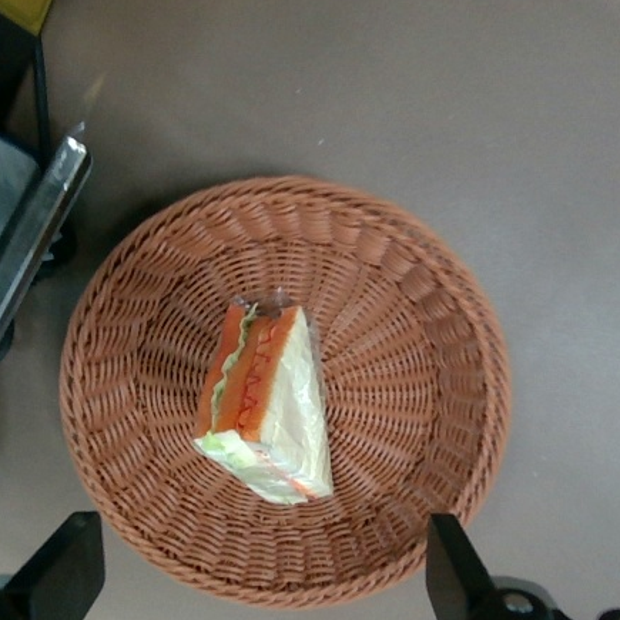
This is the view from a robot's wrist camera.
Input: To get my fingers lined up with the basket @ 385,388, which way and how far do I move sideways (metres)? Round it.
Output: 0.07 m right
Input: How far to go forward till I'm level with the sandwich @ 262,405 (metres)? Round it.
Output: roughly 0.13 m
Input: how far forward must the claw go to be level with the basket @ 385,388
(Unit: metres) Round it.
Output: roughly 0.23 m
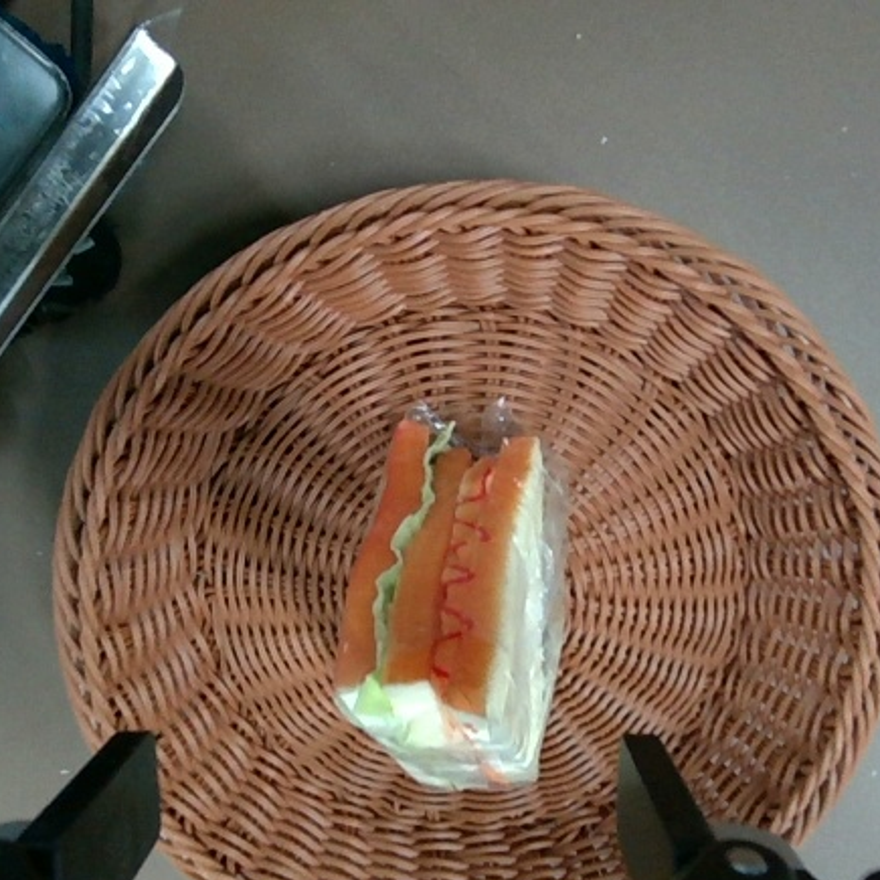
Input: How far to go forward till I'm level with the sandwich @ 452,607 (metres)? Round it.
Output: roughly 0.05 m
